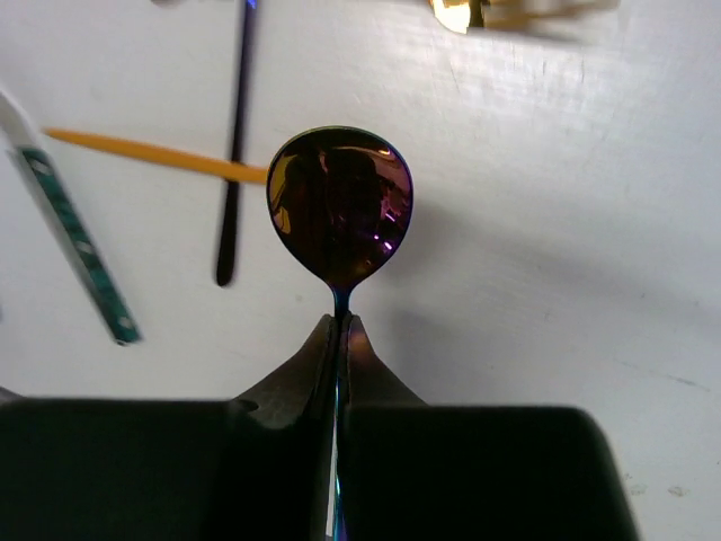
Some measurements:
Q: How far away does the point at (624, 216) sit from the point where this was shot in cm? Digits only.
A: 17.2
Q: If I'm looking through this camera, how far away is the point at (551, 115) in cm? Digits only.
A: 17.0
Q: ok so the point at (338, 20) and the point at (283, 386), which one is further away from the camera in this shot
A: point at (338, 20)
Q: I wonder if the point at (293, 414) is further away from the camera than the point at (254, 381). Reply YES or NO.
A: NO
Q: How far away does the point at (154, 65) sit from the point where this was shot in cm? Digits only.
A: 20.7
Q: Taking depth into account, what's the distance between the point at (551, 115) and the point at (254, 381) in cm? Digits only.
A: 19.1
